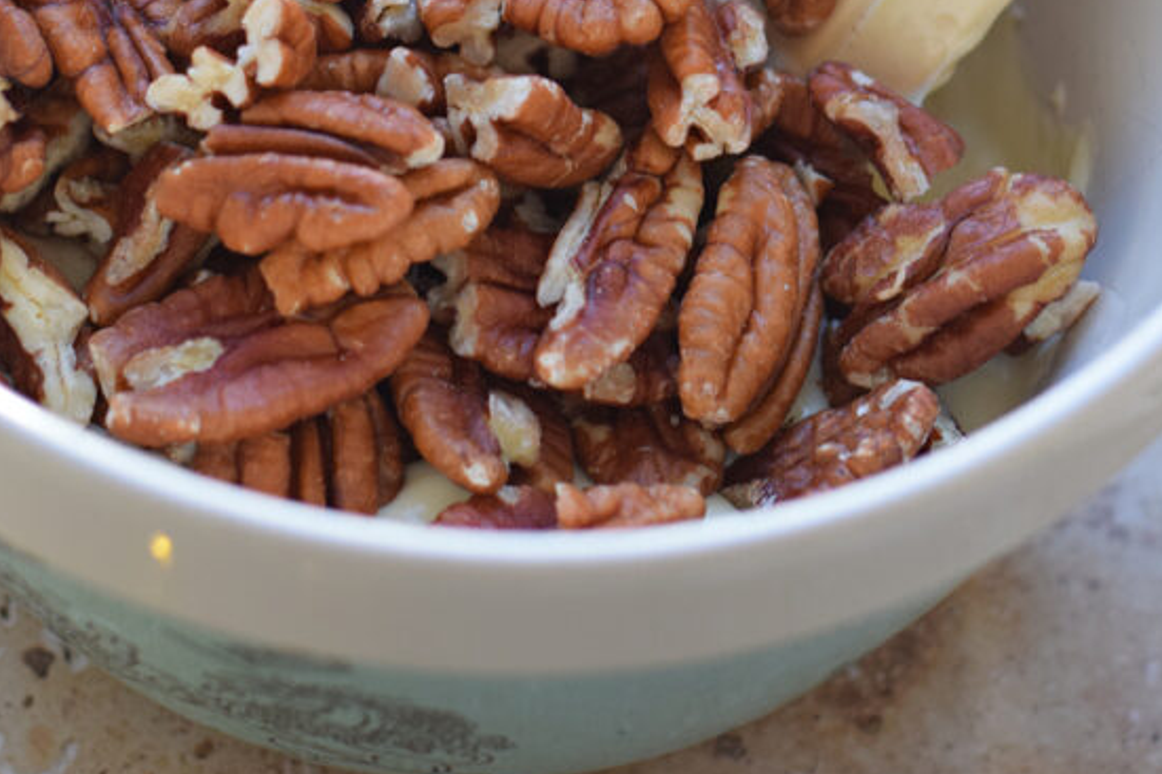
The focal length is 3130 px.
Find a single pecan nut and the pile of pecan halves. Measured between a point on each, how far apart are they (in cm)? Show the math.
Single pecan nut: at (245, 365), depth ≈ 31.5 cm
Pile of pecan halves: at (418, 133), depth ≈ 32.1 cm
Gap in the image plane ≈ 2.9 cm
Depth gap = 32.1 - 31.5 = 0.6 cm
Total distance = √(gap in the image plane² + depth gap²) = √(2.9² + 0.6²) = 3.0 cm
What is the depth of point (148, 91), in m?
0.330
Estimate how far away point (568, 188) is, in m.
0.345
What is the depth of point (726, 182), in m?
0.337
